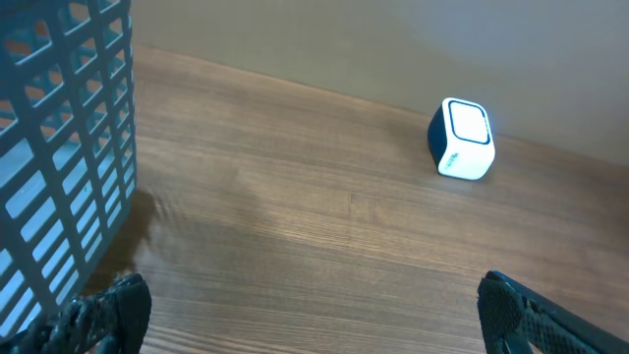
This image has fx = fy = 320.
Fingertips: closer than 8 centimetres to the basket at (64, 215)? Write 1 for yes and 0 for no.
0

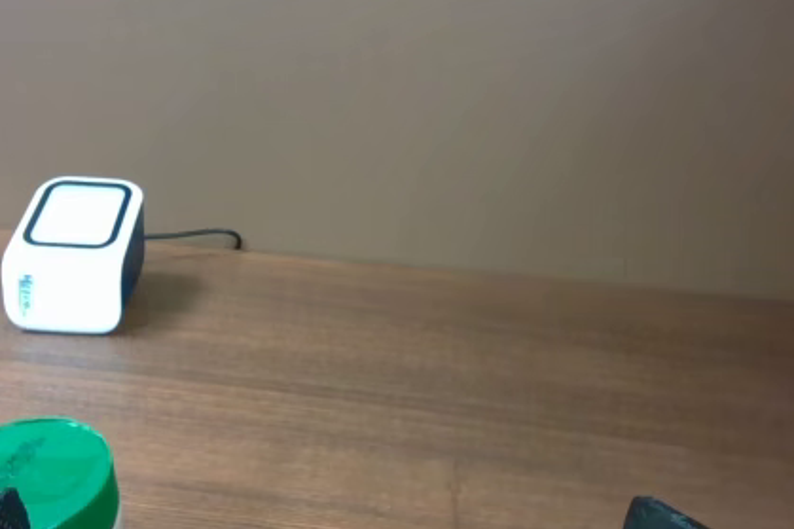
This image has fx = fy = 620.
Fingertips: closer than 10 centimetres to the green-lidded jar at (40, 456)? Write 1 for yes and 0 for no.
0

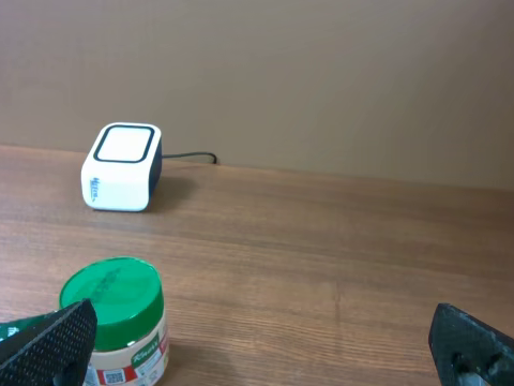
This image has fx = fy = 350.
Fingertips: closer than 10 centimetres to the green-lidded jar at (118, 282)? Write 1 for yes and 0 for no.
0

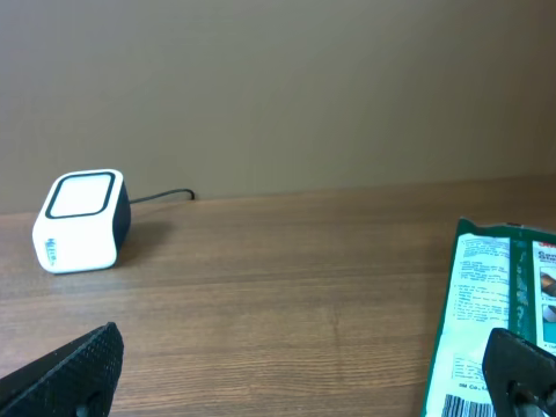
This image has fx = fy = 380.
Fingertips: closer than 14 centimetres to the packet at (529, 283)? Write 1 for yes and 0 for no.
0

